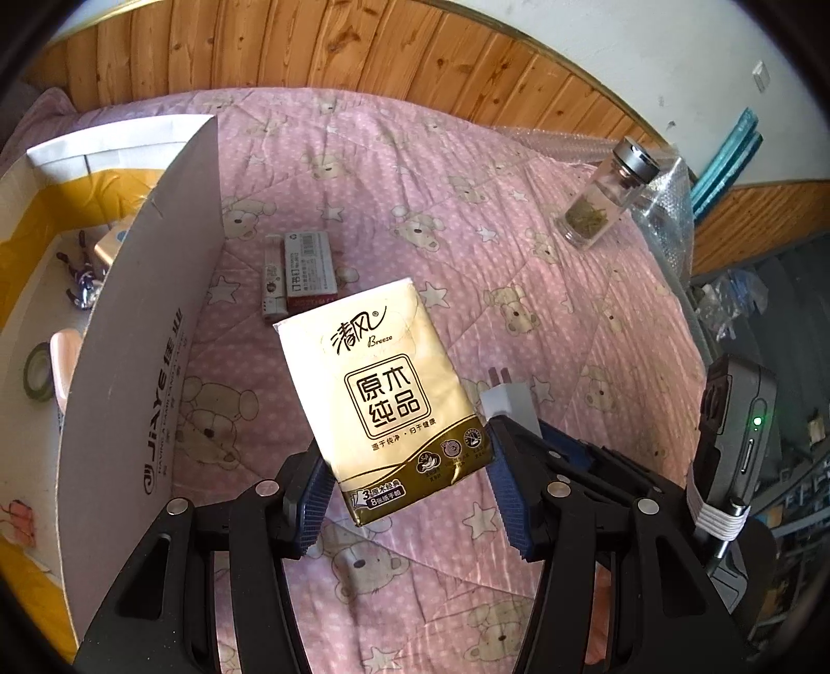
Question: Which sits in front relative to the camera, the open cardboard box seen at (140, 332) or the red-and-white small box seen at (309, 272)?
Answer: the open cardboard box

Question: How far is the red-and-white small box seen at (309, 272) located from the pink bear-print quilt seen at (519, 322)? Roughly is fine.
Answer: 20cm

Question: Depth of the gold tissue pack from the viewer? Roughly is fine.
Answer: 10cm

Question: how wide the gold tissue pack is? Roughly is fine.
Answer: 5cm

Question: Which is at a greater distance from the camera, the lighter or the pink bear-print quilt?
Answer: the pink bear-print quilt

